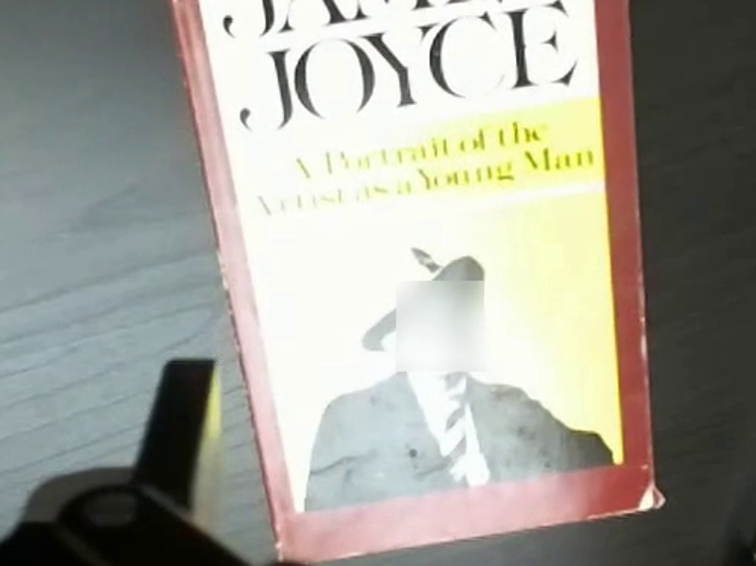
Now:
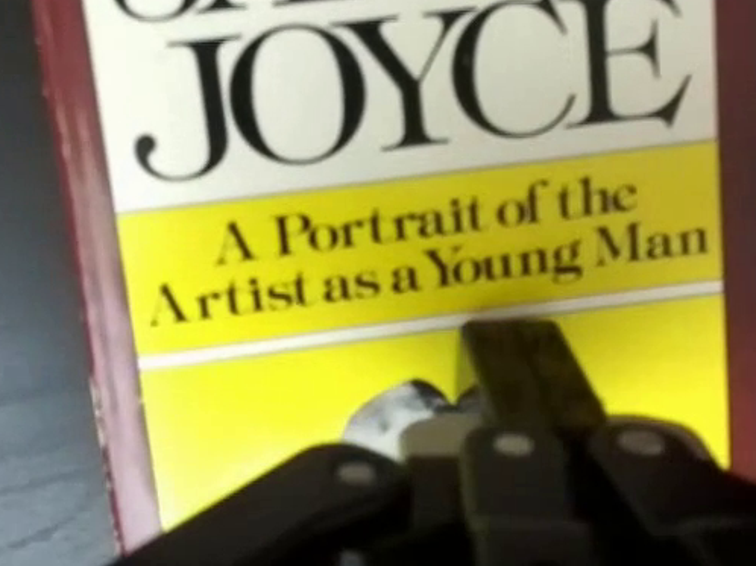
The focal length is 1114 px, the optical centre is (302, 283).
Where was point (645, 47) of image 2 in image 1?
[550, 40]
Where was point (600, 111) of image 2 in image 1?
[522, 80]
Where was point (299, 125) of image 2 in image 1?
[336, 97]
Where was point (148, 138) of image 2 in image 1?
[246, 110]
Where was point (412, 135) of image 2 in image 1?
[405, 101]
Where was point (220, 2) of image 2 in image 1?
[286, 27]
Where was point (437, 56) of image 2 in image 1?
[419, 52]
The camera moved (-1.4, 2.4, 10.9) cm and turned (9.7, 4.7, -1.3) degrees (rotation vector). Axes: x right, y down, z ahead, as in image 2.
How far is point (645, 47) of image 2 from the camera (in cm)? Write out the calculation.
Match in image 1: (550, 40)
Lens distortion: small
Without the rotation = (550, 40) rotated by (-9.7, -4.7, 1.3) degrees = (454, 239)
Disparity in y = 239 - 47 = 192 px
Pixels from centre = 239 - 283 = -44 px
Depth = (focal length * move down - pixels from centre * move ahead) / disparity = (1114 * 2.4 - (-44) * 10.9) / 192 = (2673.6 - (-479.6)) / 192 = 3153.2 / 192 = 16.4 cm
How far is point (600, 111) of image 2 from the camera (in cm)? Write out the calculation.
Match in image 1: (522, 80)
Lens distortion: small
Without the rotation = (522, 80) rotated by (-9.7, -4.7, 1.3) degrees = (428, 276)
Disparity in x = 428 - 600 = -172 px
Pixels from centre = 428 - 302 = 126 px
Depth = (focal length * move right - pixels from centre * move ahead) / disparity = (1114 * (-1.4) - 126 * 10.9) / (-172) = (-1559.6 - 1373.4) / (-172) = -2933 / (-172) = 17.1 cm
